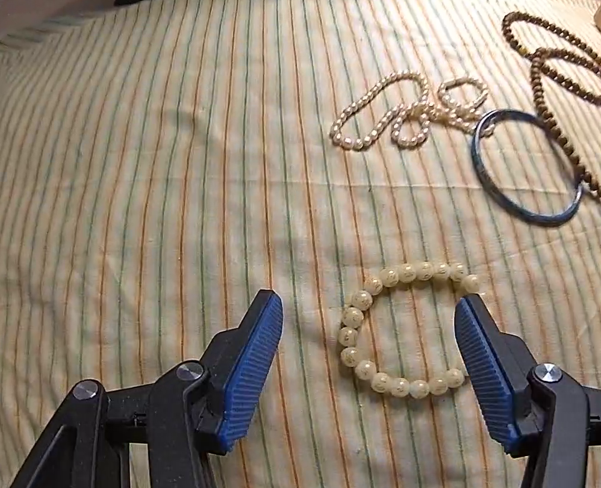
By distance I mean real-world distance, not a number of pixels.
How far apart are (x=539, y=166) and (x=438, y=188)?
0.065m

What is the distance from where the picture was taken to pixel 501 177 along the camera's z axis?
0.529 feet

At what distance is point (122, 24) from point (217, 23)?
7.3cm

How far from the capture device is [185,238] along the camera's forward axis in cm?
15.1

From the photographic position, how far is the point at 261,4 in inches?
8.25

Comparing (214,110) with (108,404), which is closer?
(108,404)

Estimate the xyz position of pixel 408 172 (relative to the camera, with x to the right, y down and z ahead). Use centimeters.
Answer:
(4.9, -3.3, 16.3)

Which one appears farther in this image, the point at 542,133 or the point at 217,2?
the point at 217,2

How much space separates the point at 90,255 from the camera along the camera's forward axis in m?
0.148

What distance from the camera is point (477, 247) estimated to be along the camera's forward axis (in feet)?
0.489

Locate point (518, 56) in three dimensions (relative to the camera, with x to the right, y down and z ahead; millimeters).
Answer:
(147, -129, 200)

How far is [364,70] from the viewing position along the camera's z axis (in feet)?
0.614

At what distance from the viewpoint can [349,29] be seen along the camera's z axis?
201 mm

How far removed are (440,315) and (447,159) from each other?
7.6cm

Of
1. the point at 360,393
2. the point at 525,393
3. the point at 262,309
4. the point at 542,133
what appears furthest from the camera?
the point at 542,133

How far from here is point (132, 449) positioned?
0.397 feet

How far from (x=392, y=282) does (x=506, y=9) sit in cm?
24.9

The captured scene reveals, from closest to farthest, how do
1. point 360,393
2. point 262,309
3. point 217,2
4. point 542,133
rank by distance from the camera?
point 262,309, point 360,393, point 542,133, point 217,2

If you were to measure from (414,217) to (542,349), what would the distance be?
0.083 m

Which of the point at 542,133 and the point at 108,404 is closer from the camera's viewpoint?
the point at 108,404

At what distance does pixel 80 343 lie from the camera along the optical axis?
0.135 m

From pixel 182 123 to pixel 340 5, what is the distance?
0.135 metres

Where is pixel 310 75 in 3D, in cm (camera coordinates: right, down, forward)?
(0.3, -9.0, 18.5)
